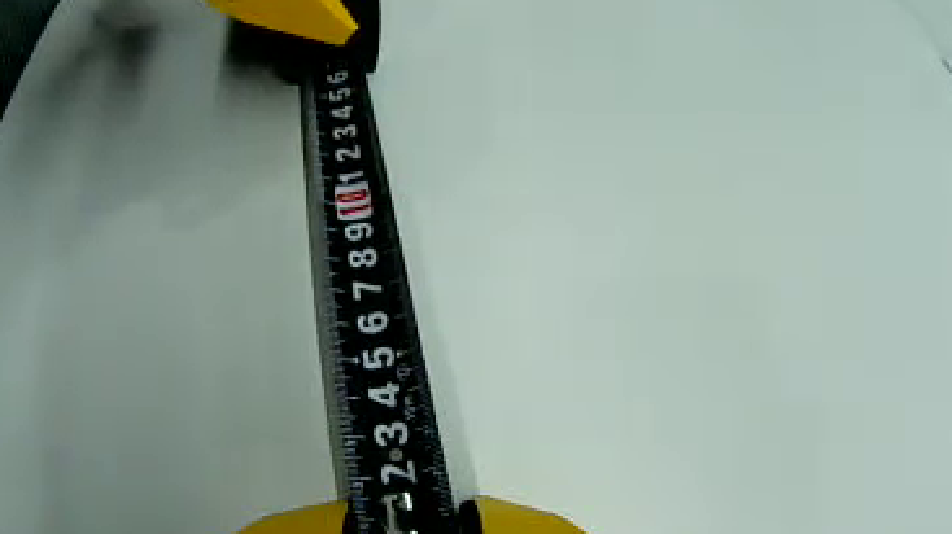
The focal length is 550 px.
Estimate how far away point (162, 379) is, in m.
0.145
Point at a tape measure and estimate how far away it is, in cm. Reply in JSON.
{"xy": [382, 413], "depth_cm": 11.8}
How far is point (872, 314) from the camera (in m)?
0.142
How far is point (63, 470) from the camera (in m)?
0.129
